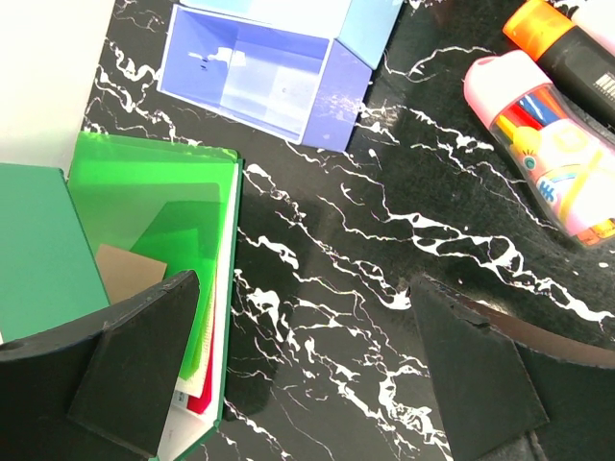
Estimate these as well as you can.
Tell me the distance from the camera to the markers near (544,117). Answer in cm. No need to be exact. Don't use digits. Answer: Twenty-one centimetres
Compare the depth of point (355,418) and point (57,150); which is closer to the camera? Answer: Point (355,418)
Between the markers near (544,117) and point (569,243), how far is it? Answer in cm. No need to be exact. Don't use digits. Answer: Eight centimetres
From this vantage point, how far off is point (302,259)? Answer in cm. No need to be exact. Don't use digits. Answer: Thirty-five centimetres
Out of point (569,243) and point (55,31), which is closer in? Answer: Point (569,243)
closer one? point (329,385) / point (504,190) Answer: Point (504,190)
